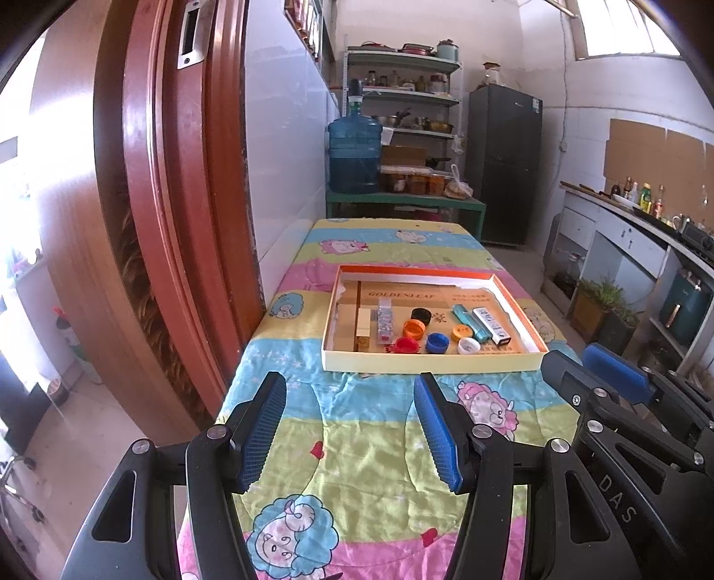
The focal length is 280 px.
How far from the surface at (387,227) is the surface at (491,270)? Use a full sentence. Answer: The real-world distance between the surface at (491,270) and the surface at (387,227) is approximately 35 centimetres.
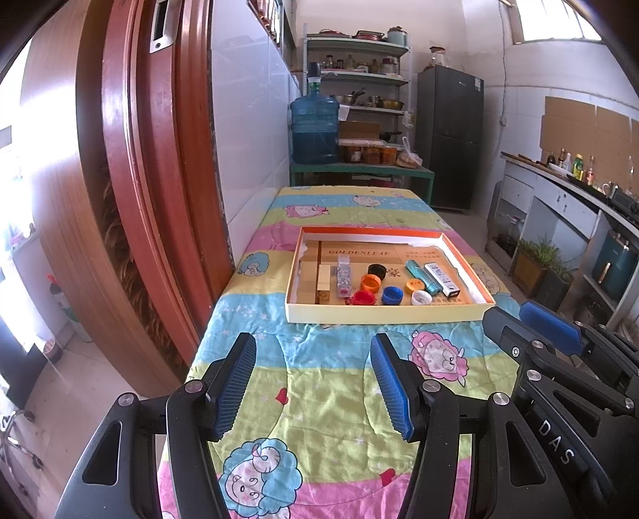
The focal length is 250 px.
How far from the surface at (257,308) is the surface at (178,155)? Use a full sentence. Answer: The real-world distance between the surface at (178,155) and the surface at (257,308) is approximately 23 centimetres.
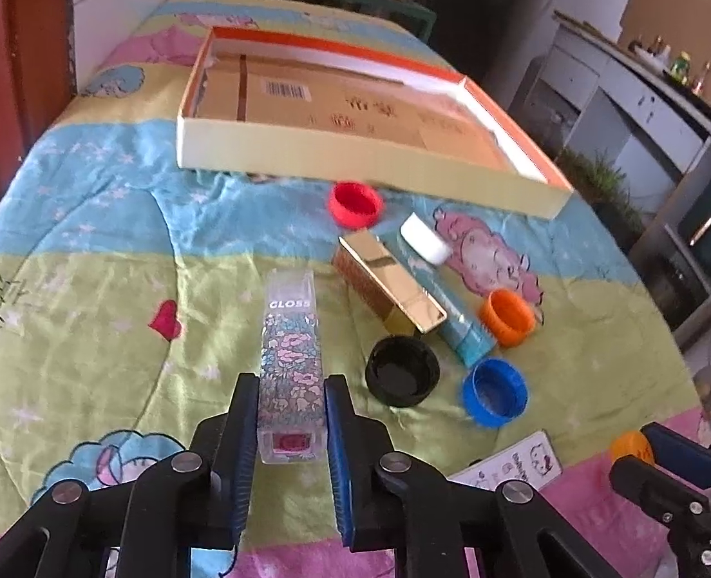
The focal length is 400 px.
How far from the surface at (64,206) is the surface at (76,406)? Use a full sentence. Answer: The real-world distance between the surface at (76,406) and the surface at (64,206) is approximately 12 centimetres.
